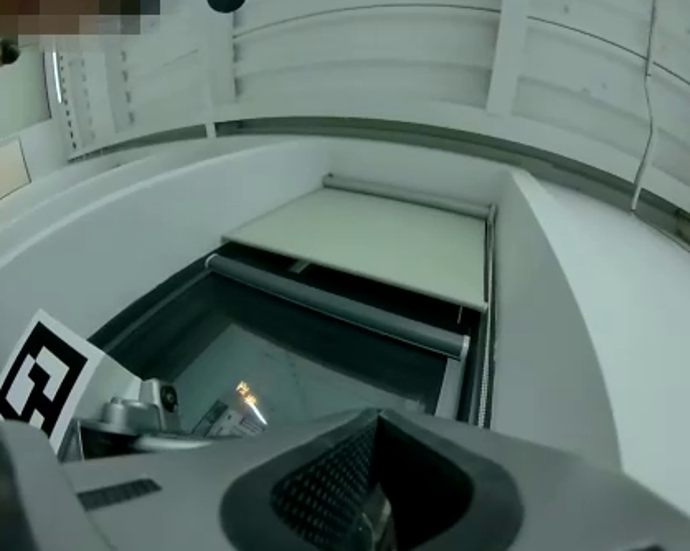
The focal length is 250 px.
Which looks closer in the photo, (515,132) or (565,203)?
(565,203)

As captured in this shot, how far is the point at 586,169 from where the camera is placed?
795 millimetres

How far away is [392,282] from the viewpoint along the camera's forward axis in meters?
0.555

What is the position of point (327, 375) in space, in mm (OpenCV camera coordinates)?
(-32, 169, 408)

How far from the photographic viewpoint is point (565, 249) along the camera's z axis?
0.269 m

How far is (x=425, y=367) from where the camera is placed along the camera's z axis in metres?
0.420

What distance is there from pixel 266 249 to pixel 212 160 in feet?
1.003

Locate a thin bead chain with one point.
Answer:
[484,353]

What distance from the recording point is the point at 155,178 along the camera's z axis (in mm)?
520

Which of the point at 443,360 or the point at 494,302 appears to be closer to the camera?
the point at 443,360

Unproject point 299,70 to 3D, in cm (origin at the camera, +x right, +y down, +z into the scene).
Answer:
(-29.1, -117.6, 121.0)

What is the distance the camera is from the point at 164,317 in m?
0.514

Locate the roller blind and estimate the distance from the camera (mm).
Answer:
[375, 236], 723 mm

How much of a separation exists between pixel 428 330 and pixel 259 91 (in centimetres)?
175.1

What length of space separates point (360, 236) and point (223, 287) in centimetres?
39.5

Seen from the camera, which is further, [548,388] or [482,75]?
[482,75]

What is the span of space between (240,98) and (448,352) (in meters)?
1.944

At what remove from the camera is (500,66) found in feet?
2.193

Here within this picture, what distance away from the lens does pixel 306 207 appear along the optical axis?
910 mm
